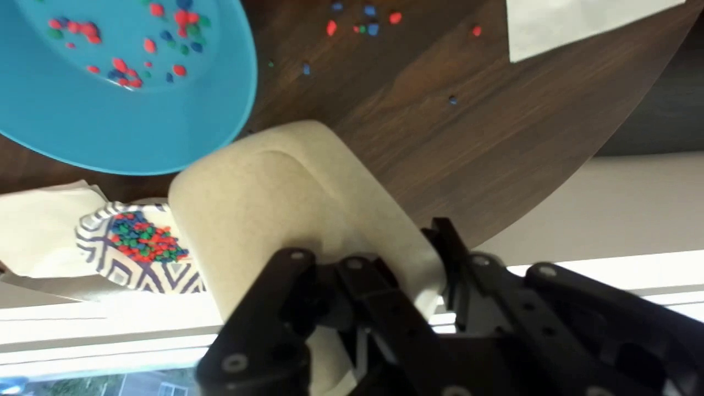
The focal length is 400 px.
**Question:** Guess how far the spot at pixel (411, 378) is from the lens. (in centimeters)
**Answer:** ~7.3 cm

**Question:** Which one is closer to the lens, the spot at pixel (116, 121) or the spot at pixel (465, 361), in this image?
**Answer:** the spot at pixel (465, 361)

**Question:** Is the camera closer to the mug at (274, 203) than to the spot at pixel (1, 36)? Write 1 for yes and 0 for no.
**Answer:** 1

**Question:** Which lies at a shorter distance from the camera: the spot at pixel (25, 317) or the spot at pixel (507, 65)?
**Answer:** the spot at pixel (507, 65)

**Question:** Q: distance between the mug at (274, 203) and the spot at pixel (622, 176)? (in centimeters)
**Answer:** ~116.0 cm

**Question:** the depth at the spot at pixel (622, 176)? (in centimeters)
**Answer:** ~105.3 cm

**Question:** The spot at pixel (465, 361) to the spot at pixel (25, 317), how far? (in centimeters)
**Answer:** ~107.9 cm

